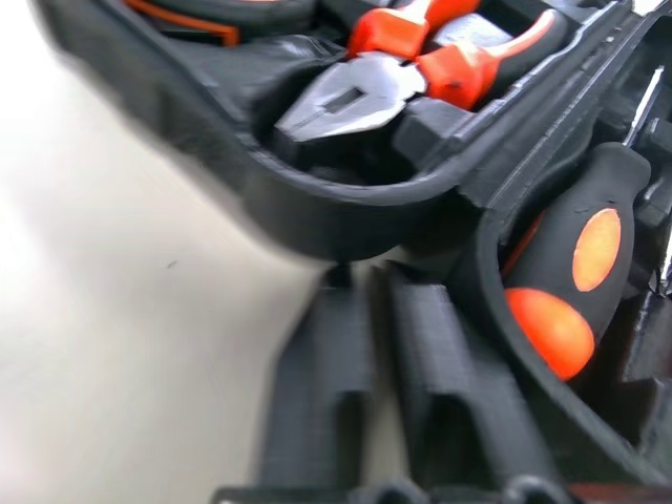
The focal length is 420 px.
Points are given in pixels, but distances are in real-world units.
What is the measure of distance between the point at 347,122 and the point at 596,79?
7.8 cm

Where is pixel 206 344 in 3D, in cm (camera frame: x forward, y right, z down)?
(8.4, -2.6, 1.8)

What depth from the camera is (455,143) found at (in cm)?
8.1

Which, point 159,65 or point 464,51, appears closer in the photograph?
point 159,65

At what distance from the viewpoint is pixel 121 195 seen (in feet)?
0.32

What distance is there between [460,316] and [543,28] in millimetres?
98

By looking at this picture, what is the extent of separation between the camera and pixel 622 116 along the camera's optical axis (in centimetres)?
12.9

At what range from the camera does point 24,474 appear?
0.218 feet

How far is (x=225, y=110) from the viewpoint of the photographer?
7.1 cm

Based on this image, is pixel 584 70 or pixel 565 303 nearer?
pixel 565 303

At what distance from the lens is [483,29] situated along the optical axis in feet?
0.39

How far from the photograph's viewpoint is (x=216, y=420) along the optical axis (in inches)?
3.03

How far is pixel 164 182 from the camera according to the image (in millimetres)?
101

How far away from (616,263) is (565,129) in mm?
33

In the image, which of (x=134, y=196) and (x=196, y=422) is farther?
(x=134, y=196)

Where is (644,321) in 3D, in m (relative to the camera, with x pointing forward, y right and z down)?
(0.094, 0.071, 0.016)

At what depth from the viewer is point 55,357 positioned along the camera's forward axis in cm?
7.6

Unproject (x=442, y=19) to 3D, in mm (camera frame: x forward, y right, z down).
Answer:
(119, 31, -68)

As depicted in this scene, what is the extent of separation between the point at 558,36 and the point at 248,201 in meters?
0.11

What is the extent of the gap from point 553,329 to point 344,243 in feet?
0.14

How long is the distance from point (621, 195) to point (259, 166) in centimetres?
9.0
